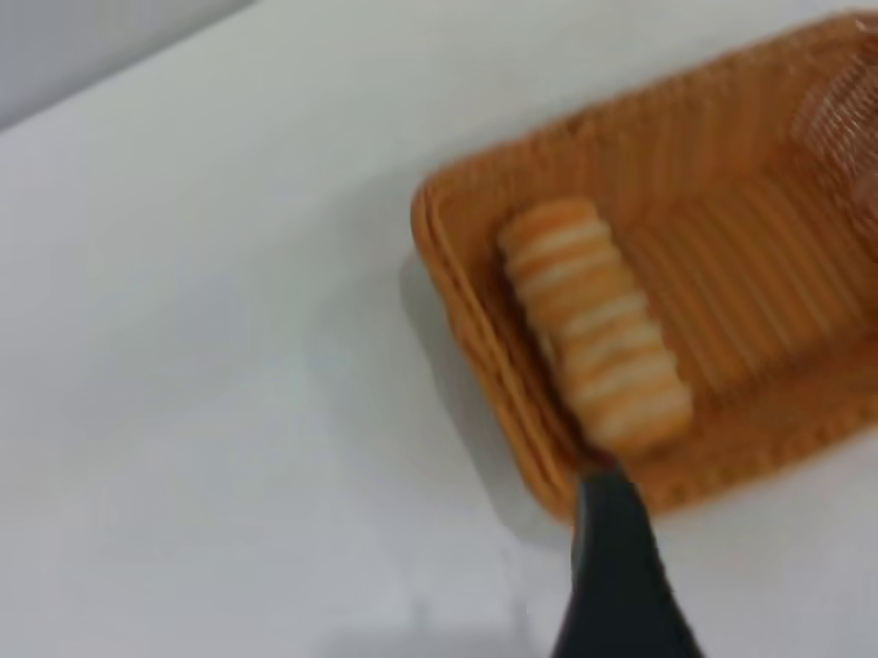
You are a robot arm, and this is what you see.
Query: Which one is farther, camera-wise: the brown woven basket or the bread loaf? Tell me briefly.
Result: I'd go with the brown woven basket.
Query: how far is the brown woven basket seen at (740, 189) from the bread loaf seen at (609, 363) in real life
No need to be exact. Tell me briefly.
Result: ~0.17 m
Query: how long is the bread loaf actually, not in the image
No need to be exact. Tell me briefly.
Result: My estimate is 0.14 m.
